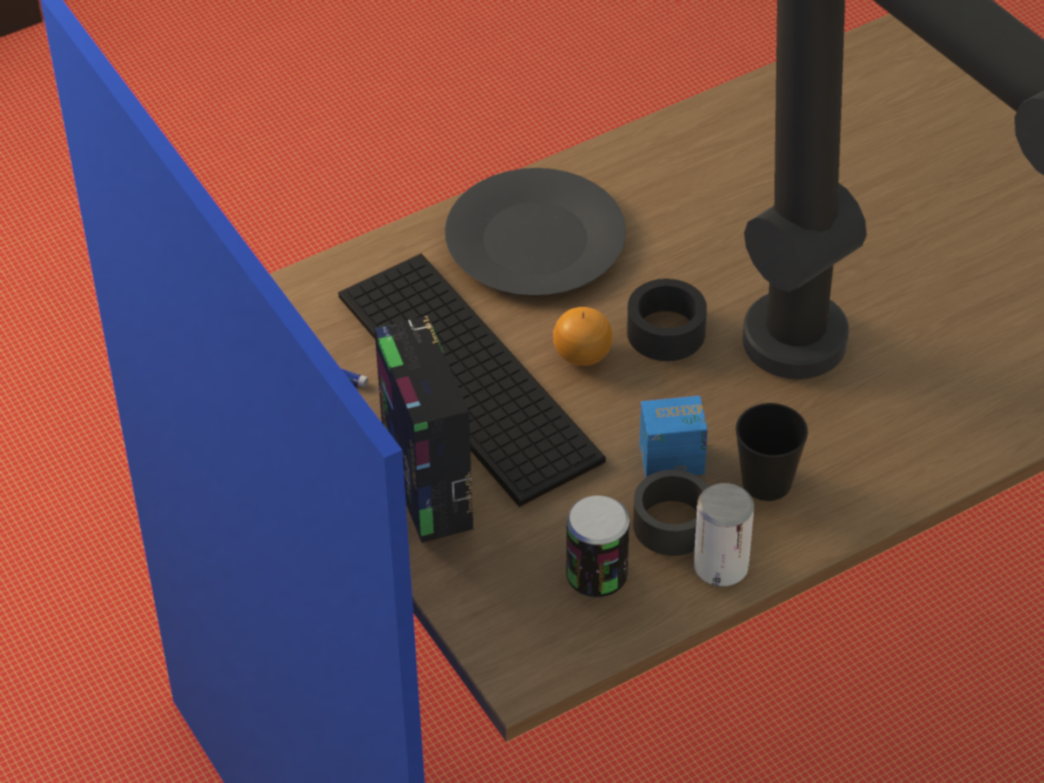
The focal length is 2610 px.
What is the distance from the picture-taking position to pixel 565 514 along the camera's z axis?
320.9cm

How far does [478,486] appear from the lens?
324.0 centimetres

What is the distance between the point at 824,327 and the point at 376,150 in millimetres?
1693

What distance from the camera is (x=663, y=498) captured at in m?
3.22

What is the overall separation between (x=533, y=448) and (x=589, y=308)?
214 mm

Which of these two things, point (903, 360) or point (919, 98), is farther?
point (919, 98)

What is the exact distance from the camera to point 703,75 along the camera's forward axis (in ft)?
16.38

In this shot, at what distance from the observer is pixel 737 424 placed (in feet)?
10.41

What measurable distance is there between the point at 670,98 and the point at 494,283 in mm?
1585

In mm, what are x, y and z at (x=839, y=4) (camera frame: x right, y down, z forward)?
(361, -440, 2971)

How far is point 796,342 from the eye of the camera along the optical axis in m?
3.34

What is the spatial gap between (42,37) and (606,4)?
1105 mm

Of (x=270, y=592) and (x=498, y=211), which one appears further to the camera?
(x=498, y=211)

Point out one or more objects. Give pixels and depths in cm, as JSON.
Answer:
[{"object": "can", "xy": [597, 546], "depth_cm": 304.5}, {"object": "box", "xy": [426, 427], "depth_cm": 302.9}]

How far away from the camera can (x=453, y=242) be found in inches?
137.95

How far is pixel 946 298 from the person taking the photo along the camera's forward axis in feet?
11.31

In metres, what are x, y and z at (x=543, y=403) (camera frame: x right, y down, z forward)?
(0.027, 0.015, 3.309)

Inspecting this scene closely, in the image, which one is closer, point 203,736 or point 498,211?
point 498,211
